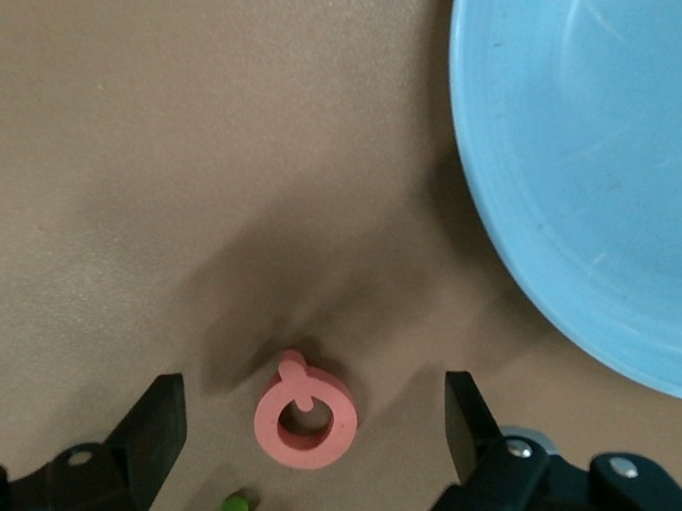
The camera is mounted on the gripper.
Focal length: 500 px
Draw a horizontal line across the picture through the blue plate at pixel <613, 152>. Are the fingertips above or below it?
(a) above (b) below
b
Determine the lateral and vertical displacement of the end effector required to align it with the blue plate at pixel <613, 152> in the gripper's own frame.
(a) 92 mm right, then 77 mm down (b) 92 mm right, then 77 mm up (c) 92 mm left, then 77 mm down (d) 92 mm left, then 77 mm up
b
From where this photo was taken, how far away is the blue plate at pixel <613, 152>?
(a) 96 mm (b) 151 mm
b
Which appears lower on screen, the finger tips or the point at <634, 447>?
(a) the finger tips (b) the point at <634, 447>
b
